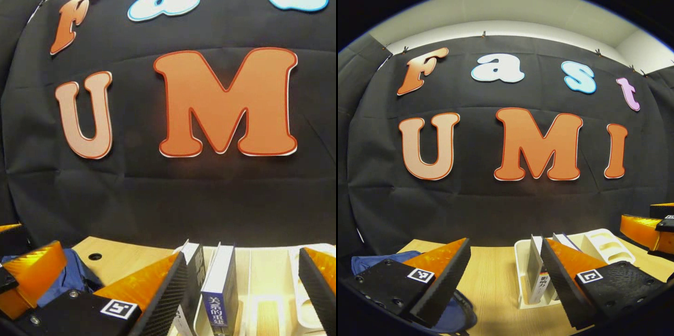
### Which is closer to where the photo was taken from, the blue bag at [72, 275] or the blue-spined book at [220, 302]?
blue-spined book

### Estimate depth: the spot at [183, 57]. [cm] Number only.
49.3

### What's the camera depth reading for the rack at [301, 315], in cm? Number only.
21.5

### Can you tell how far the spot at [239, 20] is from the camera, in cm? Number only.
42.1

### For the log: distance between the blue-spined book at [220, 302] and the blue bag at [72, 275], in cm? Number only.
40.9

### If you measured straight from the spot at [183, 57] to the spot at [239, 20] with a ruler, what would you get, in cm? Number only.
18.6

### Of the spot at [197, 123] and the spot at [167, 240], which one is farther from the camera?
spot at [167, 240]

### Any idea how far the spot at [304, 193] is from the spot at [167, 240], in cm? Number only.
49.4

